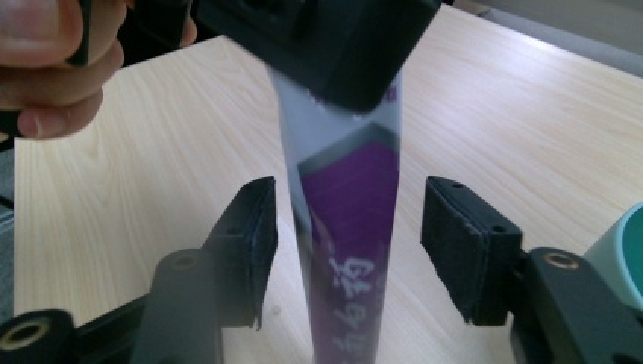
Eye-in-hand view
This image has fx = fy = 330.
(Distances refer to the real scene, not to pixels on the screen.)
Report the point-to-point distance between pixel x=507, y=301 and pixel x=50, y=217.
0.345 metres.
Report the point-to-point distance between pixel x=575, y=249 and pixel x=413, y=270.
0.116 metres.
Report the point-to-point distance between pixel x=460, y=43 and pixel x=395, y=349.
0.397 metres.
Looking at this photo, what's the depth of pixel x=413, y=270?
0.227 metres.
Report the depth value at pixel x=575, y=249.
0.229 metres.
